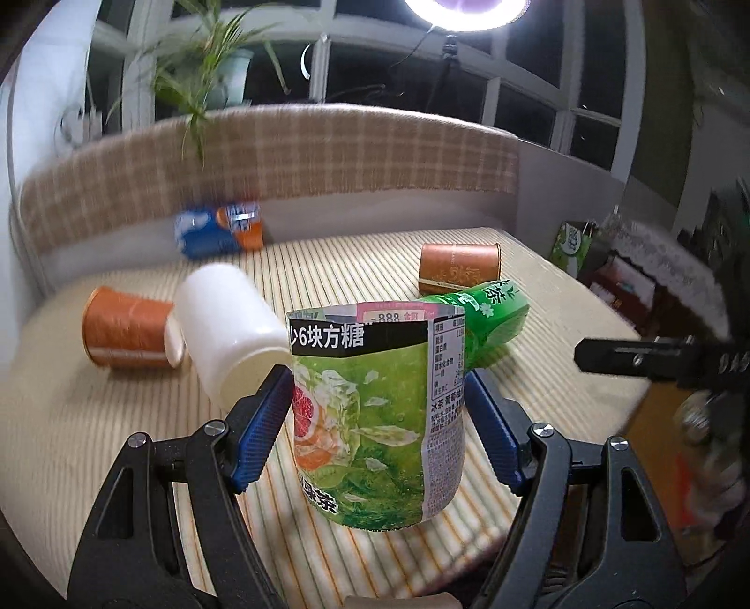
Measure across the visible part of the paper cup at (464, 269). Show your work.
True size ≈ 8.5 cm
Edge pixels: (419, 269), (500, 269)
Size in the image = 500 - 419 = 81 px
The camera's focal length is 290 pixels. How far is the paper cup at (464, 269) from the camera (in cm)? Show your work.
Depth = focal length * true size / size in the image = 290 * 8.5 / 81 = 30.4 cm
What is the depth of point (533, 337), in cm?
27.9
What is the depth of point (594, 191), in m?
0.696
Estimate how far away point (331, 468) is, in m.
0.093
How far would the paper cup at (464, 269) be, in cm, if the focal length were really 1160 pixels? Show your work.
Depth = focal length * true size / size in the image = 1160 * 8.5 / 81 = 121.7 cm
